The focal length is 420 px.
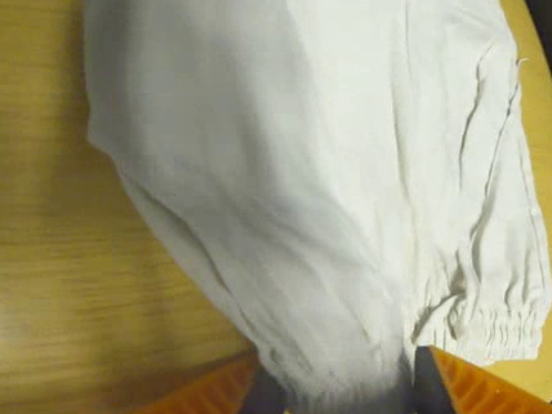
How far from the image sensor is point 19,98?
0.330 ft

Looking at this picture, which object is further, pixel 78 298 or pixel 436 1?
pixel 436 1

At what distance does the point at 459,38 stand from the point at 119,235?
27.2 cm

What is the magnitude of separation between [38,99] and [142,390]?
0.101 m

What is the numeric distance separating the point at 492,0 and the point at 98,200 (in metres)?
0.421

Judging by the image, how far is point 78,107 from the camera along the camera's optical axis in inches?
4.40

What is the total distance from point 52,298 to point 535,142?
0.427 m

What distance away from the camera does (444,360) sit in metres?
0.116

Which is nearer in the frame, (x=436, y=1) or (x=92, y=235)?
(x=92, y=235)

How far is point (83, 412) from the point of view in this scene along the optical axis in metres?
0.098

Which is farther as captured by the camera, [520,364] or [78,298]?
[520,364]

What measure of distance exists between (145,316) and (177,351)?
0.016 metres

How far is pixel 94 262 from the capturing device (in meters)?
0.111

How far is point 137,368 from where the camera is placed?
11.2cm

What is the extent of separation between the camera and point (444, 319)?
0.185 m

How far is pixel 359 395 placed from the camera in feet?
0.369

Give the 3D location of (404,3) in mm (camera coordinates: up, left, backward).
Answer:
(135, -72, -206)

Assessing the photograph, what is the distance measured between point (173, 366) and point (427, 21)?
0.813 feet

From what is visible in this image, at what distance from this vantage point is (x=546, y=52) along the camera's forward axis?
0.458 meters

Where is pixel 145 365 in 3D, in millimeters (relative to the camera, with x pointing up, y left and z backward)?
(-55, 41, -114)

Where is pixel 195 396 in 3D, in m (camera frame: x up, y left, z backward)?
(-0.058, 0.024, -0.100)
